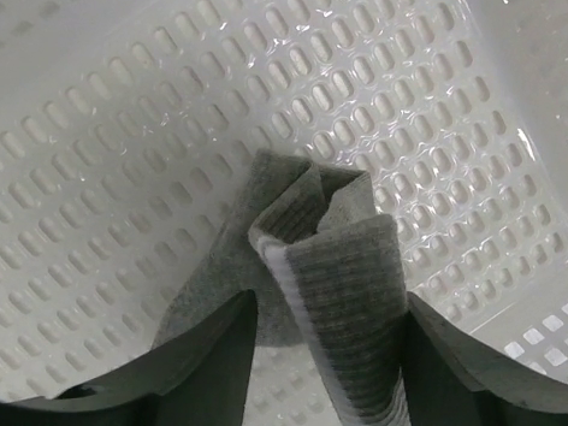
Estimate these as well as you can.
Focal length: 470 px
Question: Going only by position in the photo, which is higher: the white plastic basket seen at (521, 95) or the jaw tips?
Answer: The white plastic basket seen at (521, 95).

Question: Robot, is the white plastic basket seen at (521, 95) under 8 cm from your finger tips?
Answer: No.

